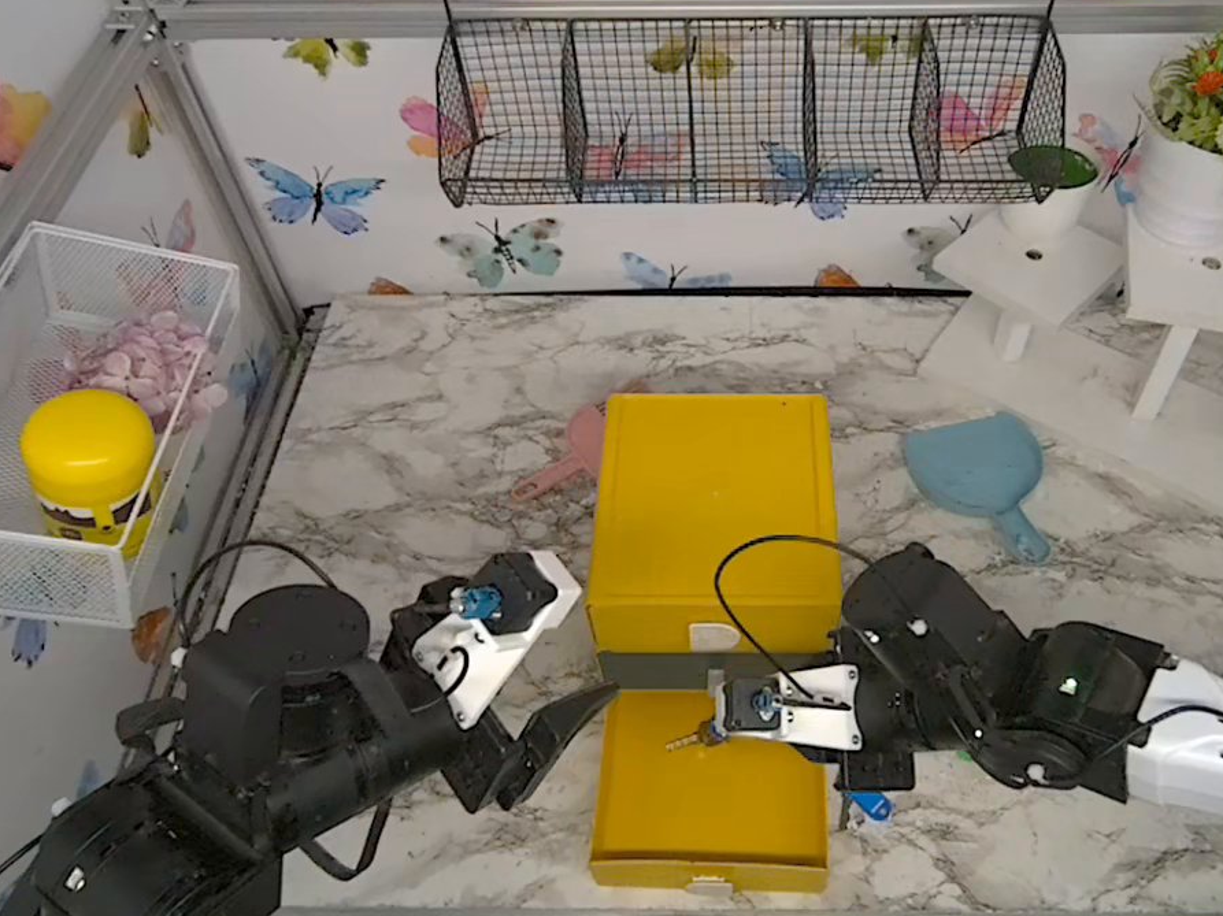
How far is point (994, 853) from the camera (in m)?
0.85
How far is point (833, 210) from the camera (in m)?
1.21
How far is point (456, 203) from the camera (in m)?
0.96
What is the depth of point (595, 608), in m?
0.75
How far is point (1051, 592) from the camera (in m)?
1.00
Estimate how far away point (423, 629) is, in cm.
54.7
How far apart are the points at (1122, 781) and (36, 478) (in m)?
0.66
